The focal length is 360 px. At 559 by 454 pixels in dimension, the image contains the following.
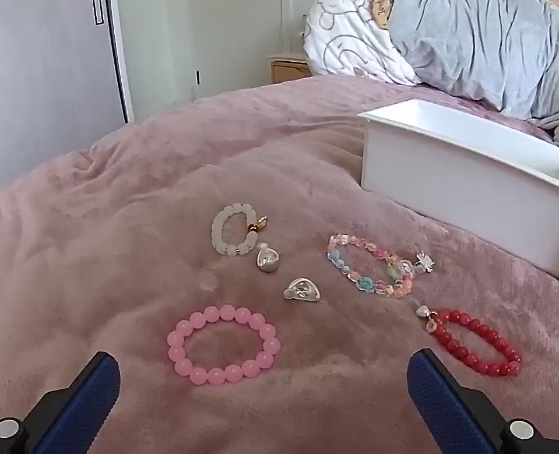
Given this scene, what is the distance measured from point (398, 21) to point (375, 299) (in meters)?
0.902

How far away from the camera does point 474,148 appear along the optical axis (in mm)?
309

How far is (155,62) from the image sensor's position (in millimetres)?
2207

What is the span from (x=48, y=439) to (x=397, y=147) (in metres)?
0.390

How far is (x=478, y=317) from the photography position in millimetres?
259

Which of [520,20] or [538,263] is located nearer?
[538,263]

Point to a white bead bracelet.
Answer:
(232, 229)

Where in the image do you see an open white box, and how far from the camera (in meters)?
(483, 184), 0.320 meters

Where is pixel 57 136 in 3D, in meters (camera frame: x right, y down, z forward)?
(-0.976, -0.424, 1.343)

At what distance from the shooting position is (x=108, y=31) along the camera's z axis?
1.346 m

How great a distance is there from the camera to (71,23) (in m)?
1.183

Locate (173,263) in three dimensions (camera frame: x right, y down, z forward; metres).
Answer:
(-0.090, 0.031, 0.296)

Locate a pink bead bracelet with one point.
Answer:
(223,347)

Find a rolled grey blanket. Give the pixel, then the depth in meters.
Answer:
(518, 45), 0.736 meters

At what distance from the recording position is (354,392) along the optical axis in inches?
8.01

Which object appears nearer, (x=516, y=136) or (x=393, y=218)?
(x=393, y=218)

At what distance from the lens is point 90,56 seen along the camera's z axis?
132.5cm

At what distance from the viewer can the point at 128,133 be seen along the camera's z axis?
18.47 inches

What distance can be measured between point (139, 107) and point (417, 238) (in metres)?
2.365

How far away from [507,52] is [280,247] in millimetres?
927

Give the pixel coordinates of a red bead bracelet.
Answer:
(477, 341)

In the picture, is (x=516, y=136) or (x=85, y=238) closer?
(x=85, y=238)

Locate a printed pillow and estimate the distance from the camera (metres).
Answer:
(344, 26), 0.916 metres
